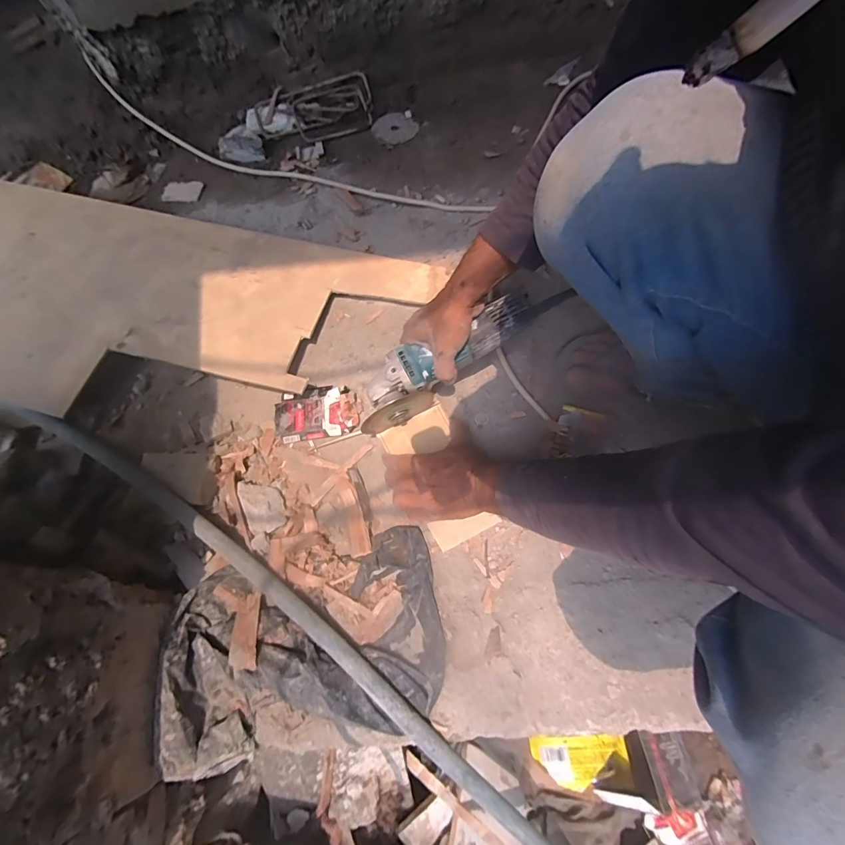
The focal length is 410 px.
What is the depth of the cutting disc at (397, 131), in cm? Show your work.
Edge pixels: (370, 130), (418, 130)
Physical size ≈ 10.1 cm
Size in the image = 418 - 370 = 48 px
Depth = focal length * physical size / size in the image = 410 * 10.1 / 48 = 86.3 cm
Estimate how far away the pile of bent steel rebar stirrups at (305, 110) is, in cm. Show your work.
Edge pixels: (248, 126), (372, 98)
Physical size ≈ 27.0 cm
Size in the image = sqrt((372 - 248)^2 + (126 - 98)^2) = 127 px
Depth = focal length * physical size / size in the image = 410 * 27.0 / 127 = 87.2 cm
